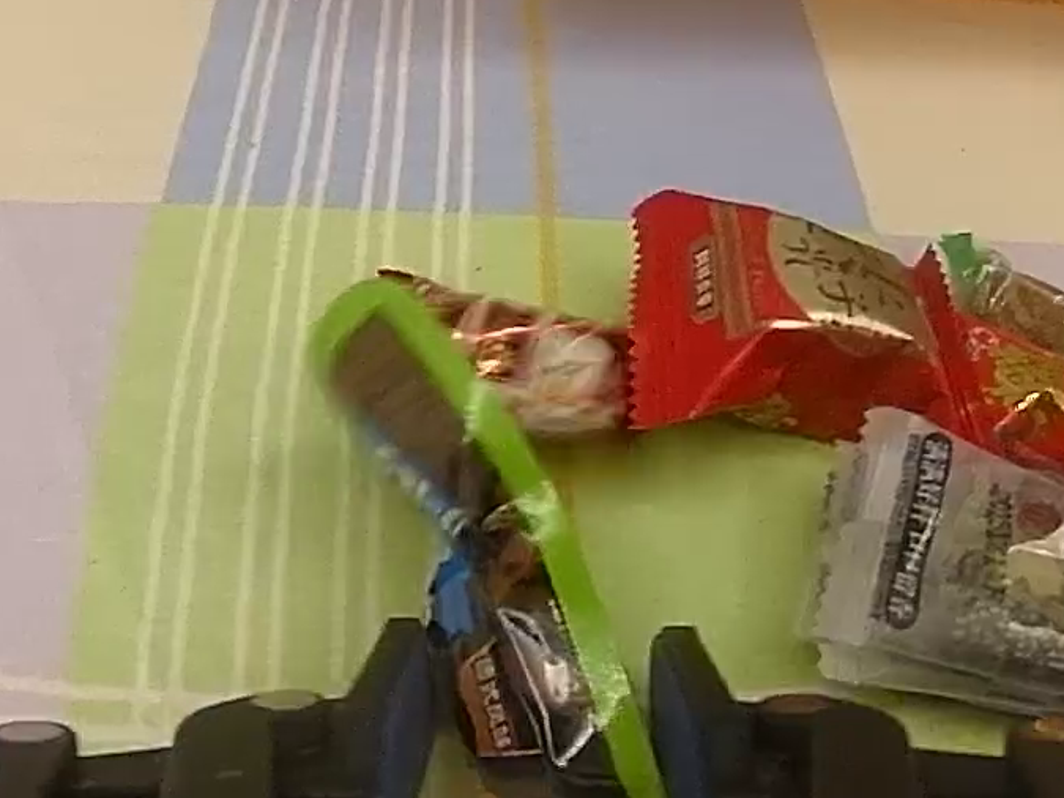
**Treated as a south-up map, would the red packet at (774, 319) lie to the south of the long green-edged snack packet at (572, 797)?**
yes

**Would a rightward swipe starting at the long green-edged snack packet at (572, 797), as seen by the camera, head toward the red packet at (774, 319)?**
yes

**If every pixel's x is replaced by image width minus x, does the long green-edged snack packet at (572, 797) then sit to the left or right of the red packet at (774, 319)?**
right

